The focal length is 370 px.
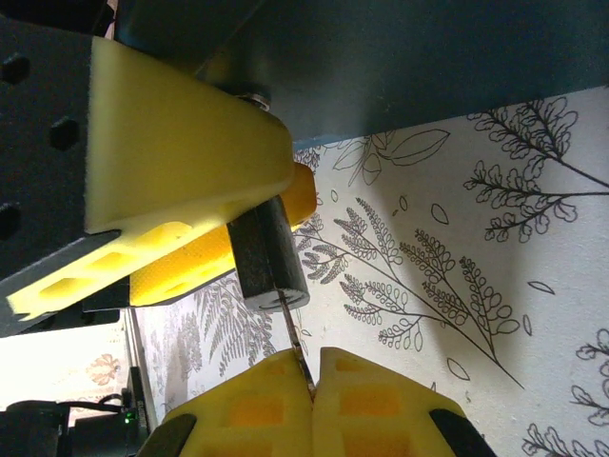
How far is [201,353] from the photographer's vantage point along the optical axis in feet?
0.83

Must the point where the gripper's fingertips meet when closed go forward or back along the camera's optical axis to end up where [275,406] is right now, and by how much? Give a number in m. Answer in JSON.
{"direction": "back", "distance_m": 0.022}

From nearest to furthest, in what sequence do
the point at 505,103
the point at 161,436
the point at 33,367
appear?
the point at 161,436
the point at 505,103
the point at 33,367

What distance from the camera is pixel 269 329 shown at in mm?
168

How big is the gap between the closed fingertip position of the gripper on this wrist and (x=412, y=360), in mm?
26

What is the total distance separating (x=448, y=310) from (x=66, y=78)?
0.09m

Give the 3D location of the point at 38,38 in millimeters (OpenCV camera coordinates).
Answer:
(-46, -32, 63)

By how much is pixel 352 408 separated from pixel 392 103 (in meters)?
0.07

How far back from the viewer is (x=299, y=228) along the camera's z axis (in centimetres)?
15.4

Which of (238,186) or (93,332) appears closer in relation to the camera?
(238,186)

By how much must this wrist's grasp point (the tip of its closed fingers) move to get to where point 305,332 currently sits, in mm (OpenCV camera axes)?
(-2, 4, 49)

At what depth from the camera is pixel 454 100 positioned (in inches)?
3.28

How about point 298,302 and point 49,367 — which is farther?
point 49,367

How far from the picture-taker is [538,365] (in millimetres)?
70

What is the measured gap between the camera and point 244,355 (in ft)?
0.63

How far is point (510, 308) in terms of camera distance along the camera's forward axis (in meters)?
0.08

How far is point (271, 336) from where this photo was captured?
167 mm

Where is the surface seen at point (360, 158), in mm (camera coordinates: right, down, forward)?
(18, -23, 124)

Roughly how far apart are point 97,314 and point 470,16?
0.418ft

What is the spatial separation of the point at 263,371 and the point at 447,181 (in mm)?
63

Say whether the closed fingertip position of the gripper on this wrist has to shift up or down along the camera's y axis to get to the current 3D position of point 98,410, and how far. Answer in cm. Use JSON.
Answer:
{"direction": "down", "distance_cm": 16.8}

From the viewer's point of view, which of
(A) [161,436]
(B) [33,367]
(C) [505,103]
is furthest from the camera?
(B) [33,367]

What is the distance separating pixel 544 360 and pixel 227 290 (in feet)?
0.58

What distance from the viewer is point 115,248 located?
0.07 metres

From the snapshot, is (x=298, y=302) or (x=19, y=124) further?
(x=298, y=302)

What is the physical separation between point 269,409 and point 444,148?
0.07 m

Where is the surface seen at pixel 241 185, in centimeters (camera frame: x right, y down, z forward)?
(-1.3, -0.8, 7.1)
